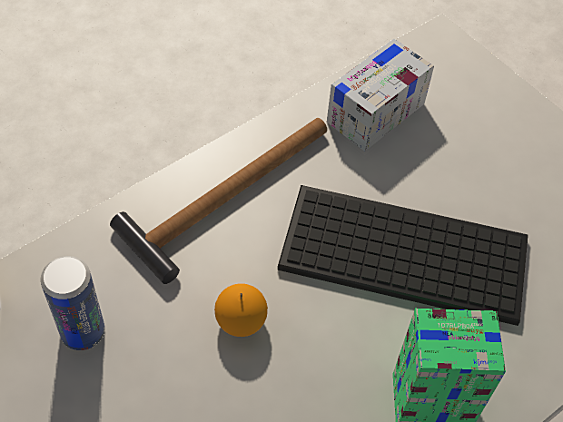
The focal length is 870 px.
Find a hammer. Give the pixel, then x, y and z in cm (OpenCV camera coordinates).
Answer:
(207, 203), at (-9.6, -0.9, 112.7)

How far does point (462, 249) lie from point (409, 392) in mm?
263

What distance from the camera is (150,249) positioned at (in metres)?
1.082

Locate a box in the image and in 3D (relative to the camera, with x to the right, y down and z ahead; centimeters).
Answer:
[379,93], at (13.1, -15.7, 117.1)

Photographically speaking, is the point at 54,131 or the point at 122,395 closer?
the point at 122,395

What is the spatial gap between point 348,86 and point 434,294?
0.998ft

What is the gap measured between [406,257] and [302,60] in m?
1.264

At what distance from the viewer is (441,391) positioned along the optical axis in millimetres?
902

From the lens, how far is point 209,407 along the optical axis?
0.997 meters

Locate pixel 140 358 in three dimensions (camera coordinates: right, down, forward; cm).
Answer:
(-16.6, 17.3, 102.8)

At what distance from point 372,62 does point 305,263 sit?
0.309 m

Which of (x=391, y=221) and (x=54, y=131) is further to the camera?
(x=54, y=131)

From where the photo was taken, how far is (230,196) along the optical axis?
3.756 feet

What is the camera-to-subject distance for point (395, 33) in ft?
7.701

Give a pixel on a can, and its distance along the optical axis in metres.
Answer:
[73, 302], 0.933 metres

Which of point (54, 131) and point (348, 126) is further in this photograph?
point (54, 131)

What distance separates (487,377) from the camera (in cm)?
87.0

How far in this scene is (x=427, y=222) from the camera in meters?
1.132

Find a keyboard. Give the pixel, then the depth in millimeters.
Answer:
(406, 253), 1104 millimeters

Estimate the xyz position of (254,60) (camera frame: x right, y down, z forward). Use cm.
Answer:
(-7.0, -39.4, 227.1)

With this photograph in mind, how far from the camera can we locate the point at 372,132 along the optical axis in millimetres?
1191
